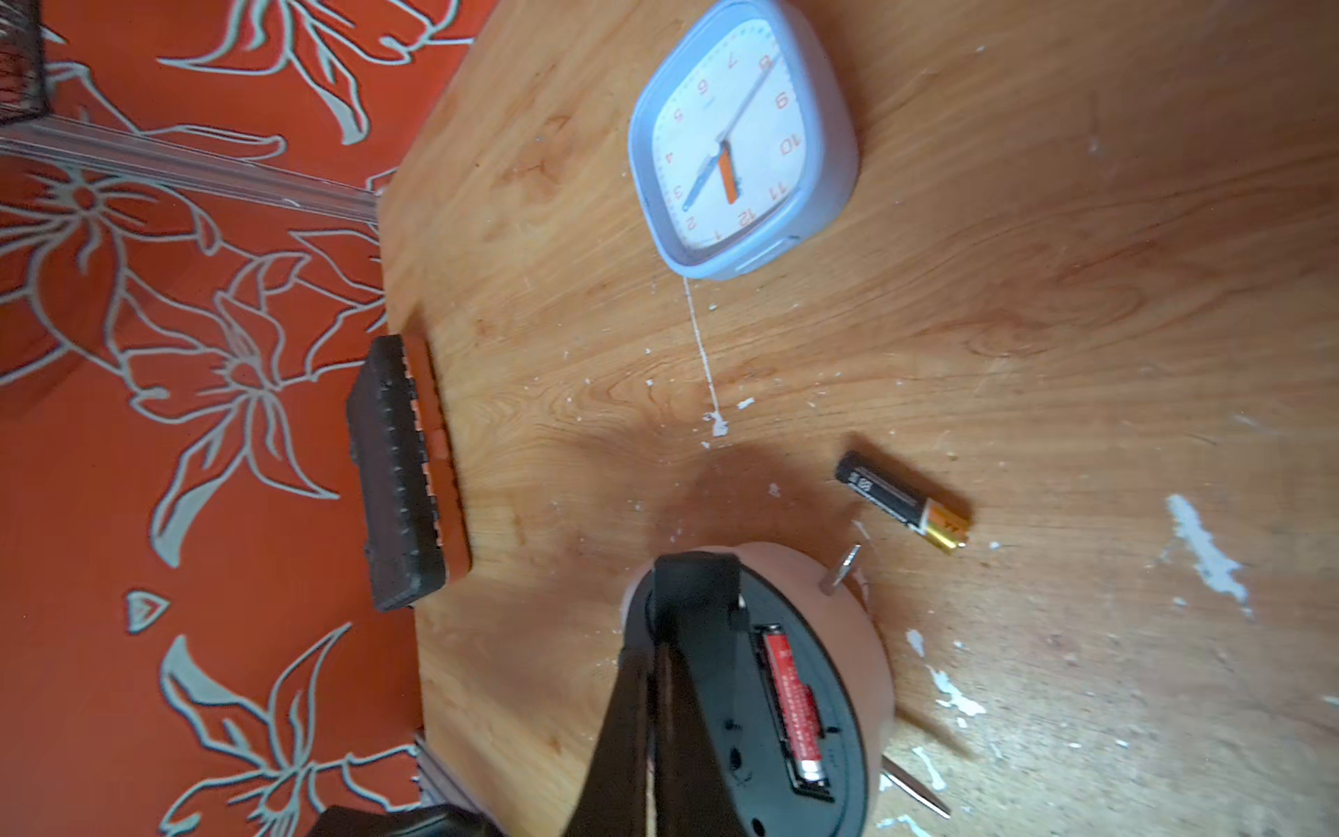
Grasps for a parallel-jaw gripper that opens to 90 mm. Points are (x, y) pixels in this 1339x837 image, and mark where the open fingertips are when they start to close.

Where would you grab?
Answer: [[883, 532], [928, 456]]

